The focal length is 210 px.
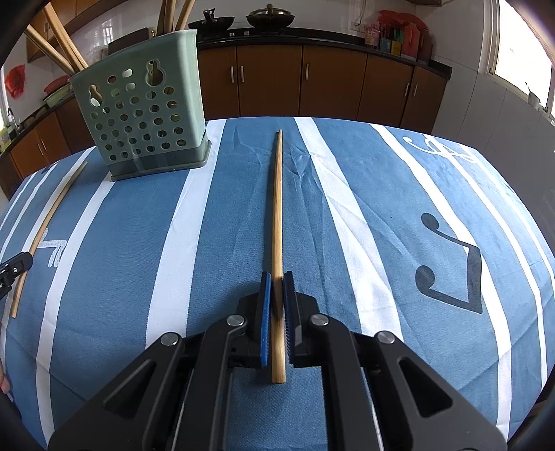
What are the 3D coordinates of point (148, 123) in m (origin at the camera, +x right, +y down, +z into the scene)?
(-0.126, -0.099, 0.164)

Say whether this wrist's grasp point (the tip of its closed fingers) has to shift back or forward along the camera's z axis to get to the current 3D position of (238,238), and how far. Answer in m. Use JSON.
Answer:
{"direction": "forward", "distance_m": 0.025}

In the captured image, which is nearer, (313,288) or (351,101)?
(313,288)

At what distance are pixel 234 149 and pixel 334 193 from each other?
0.420 ft

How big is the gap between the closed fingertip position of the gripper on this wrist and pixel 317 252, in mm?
37

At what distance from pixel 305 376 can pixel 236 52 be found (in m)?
1.368

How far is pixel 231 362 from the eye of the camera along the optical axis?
0.061 meters

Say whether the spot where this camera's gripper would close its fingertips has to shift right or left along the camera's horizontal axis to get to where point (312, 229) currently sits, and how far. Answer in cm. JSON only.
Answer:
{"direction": "right", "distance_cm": 2.5}

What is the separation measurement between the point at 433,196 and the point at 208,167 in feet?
0.838

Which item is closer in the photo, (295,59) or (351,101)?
(295,59)

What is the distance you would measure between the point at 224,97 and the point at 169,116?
3.959 feet

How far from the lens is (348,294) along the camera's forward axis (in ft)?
0.417

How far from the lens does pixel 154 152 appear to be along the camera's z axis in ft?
0.627

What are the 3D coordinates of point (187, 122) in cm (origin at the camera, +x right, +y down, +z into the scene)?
(-8.5, -9.7, 17.4)

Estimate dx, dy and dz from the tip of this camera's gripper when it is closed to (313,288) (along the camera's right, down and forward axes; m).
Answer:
(0.022, 0.003, 0.001)

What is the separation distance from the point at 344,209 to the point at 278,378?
0.457 feet

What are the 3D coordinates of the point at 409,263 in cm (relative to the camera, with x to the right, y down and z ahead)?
(10.3, 2.9, 14.1)

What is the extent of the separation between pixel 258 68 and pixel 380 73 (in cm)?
79.7

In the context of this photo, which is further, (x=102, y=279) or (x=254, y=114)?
(x=254, y=114)

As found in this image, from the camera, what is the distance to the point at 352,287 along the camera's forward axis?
0.130m

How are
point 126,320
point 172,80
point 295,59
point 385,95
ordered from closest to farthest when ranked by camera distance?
point 126,320, point 172,80, point 295,59, point 385,95

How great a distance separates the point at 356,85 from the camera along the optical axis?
1109mm

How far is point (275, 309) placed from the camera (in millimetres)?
112

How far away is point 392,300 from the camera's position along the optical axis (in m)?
0.123

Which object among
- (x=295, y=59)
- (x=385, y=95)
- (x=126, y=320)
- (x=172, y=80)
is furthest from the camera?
(x=385, y=95)

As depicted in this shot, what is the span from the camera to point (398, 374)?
1.74 inches

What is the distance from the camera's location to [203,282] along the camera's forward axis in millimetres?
131
